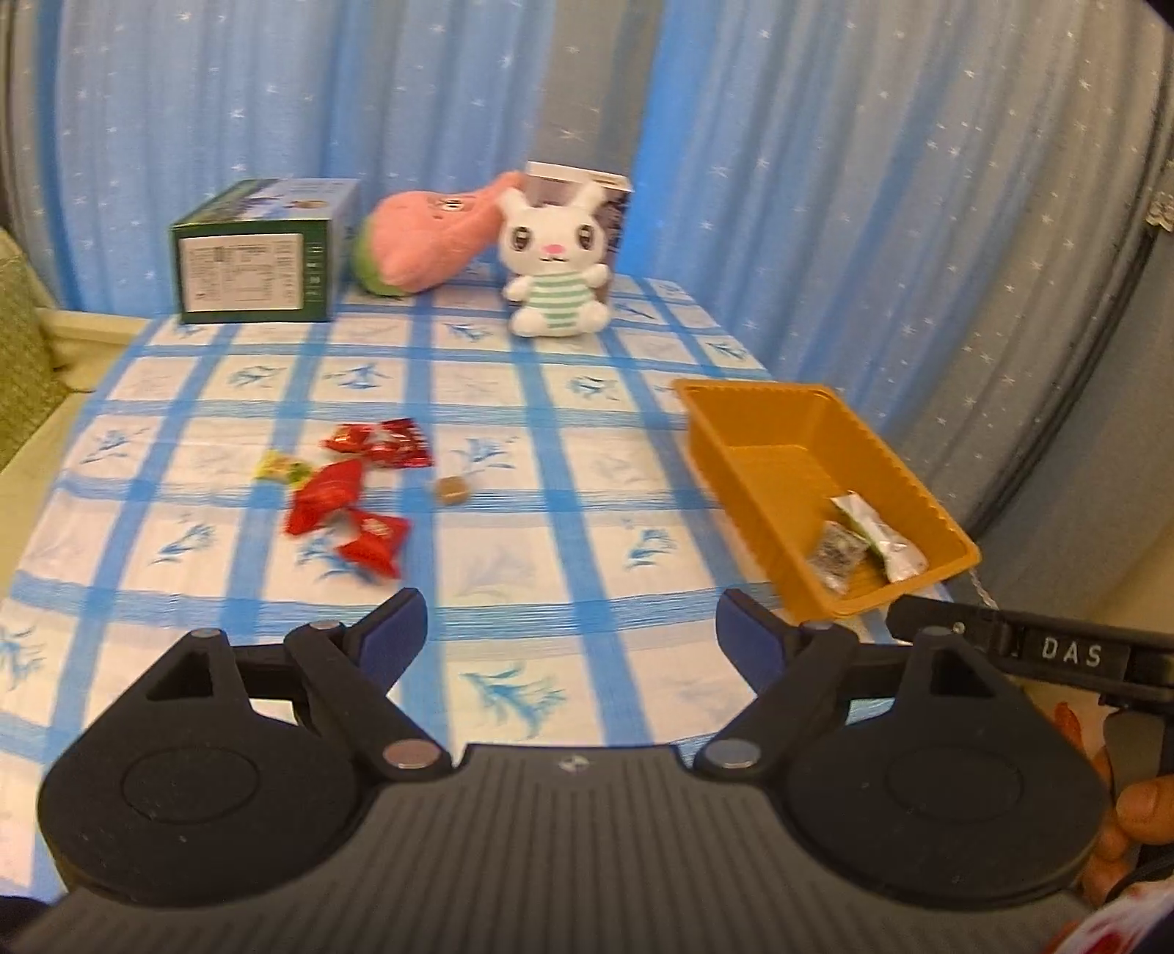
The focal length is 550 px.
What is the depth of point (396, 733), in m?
0.063
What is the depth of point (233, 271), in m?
0.527
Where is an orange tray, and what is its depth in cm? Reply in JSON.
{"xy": [772, 448], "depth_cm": 58.0}
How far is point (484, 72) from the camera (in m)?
0.743
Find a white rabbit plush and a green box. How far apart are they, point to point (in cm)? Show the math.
White rabbit plush: pixel (556, 246), depth ~ 60.2 cm
Green box: pixel (263, 249), depth ~ 52.4 cm
Offset in the image plane ~ 33.7 cm
Depth offset = 60.2 - 52.4 = 7.8 cm
Straight-line distance = sqrt(offset in the image plane**2 + depth offset**2) = sqrt(33.7**2 + 7.8**2) = 34.6 cm
